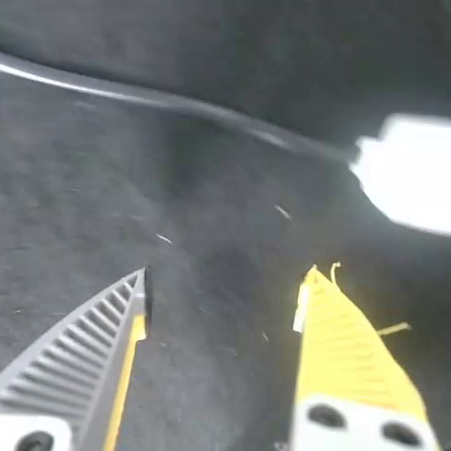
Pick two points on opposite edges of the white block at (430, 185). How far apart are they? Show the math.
Physical span ~ 3.8 cm
Edge pixels: (423, 229), (441, 118)
Apparent span = sqrt((441 - 423)**2 + (229 - 118)**2) = 112 px
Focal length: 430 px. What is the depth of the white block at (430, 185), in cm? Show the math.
Distance = focal length * physical span / apparent span = 430 * 3.8 / 112 = 14.6 cm
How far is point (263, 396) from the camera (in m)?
0.184
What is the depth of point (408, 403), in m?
0.078
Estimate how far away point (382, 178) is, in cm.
13.9
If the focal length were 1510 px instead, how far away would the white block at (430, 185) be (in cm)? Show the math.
Distance = focal length * physical span / apparent span = 1510 * 3.8 / 112 = 51.2 cm
